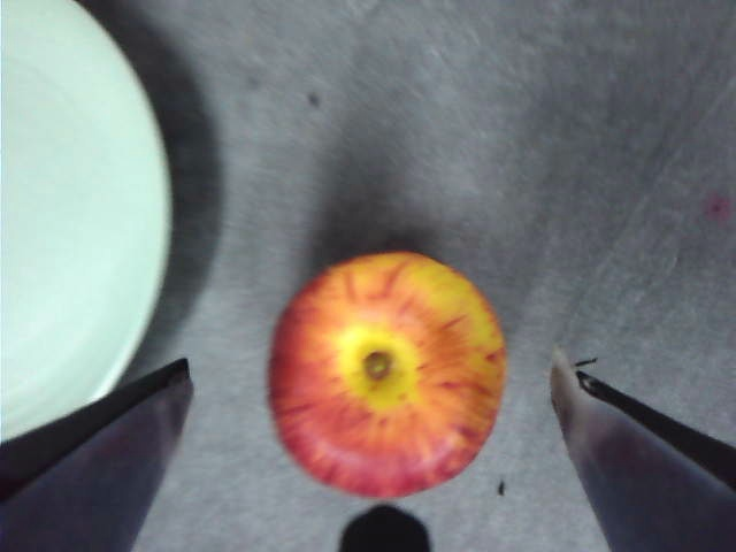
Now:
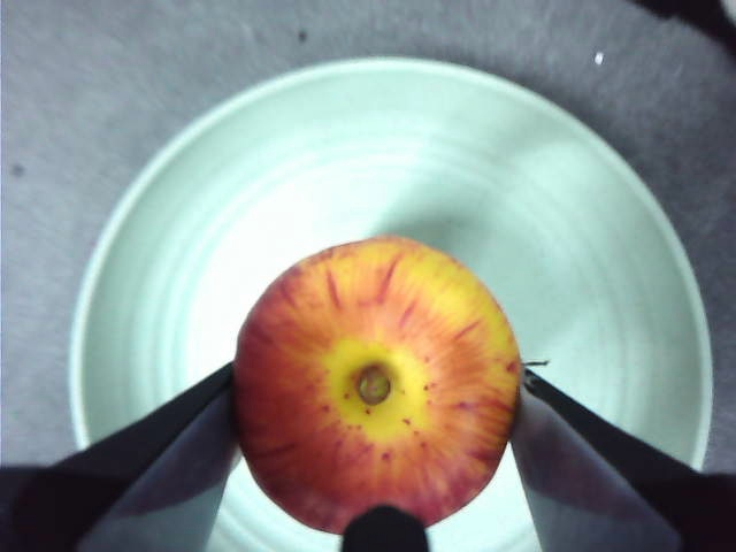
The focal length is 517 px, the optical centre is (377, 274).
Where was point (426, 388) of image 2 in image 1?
moved
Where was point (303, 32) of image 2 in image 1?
out of view
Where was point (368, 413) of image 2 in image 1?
moved
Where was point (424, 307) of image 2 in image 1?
moved
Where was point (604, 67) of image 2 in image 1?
out of view
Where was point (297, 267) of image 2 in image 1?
moved
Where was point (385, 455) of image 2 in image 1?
moved
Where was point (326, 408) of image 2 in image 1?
moved
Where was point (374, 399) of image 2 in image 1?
moved
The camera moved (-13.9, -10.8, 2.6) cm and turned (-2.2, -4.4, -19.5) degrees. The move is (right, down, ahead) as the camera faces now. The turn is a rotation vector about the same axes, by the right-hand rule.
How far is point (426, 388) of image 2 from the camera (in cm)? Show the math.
In image 1: it moved, so can't triangulate
Depth by eye ≈ 10.6 cm
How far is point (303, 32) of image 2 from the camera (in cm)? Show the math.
In image 1: out of view, so can't triangulate
Depth by eye ≈ 19.1 cm
